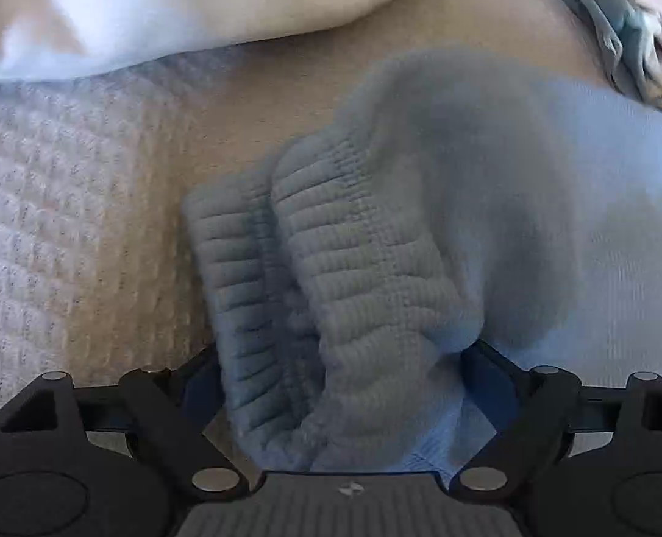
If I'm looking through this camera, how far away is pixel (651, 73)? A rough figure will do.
21 centimetres
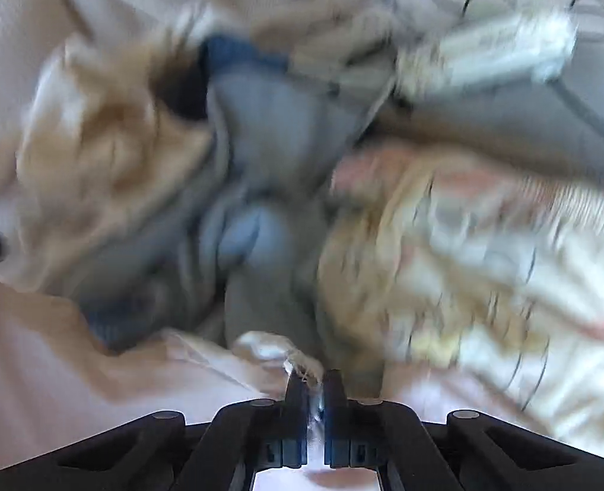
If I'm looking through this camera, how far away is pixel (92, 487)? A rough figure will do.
6 centimetres
